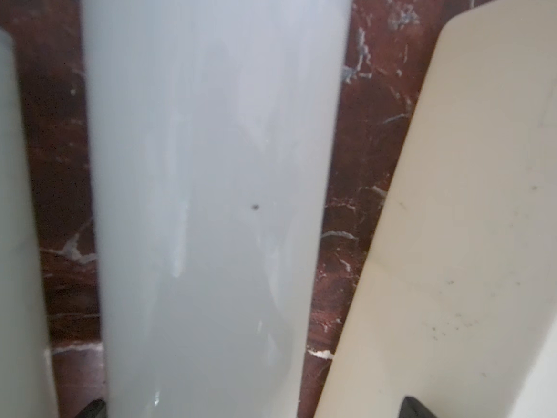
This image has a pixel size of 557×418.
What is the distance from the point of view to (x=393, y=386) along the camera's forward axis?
0.109 metres

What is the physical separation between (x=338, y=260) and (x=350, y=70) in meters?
0.066

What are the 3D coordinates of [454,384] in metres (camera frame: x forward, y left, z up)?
(0.090, -0.048, -0.046)

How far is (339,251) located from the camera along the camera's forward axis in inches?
5.13

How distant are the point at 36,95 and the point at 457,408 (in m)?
0.140

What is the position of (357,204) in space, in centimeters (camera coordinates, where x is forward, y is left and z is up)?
(12.8, -3.0, 0.1)

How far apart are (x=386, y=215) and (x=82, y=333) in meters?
0.118

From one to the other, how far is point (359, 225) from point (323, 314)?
0.125ft

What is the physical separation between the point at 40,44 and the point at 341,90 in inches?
3.57

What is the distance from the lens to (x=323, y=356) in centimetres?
14.1

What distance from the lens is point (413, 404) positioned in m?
0.089

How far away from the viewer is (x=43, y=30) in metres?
0.083

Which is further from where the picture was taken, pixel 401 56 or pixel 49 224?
pixel 401 56

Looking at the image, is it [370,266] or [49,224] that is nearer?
[49,224]

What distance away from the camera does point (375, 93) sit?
0.120m

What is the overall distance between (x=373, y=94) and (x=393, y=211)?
40 millimetres

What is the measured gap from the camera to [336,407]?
13.3cm

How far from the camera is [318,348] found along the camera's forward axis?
0.138 metres

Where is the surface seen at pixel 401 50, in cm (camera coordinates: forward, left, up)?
(11.9, -4.2, 5.1)

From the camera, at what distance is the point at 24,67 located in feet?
0.273
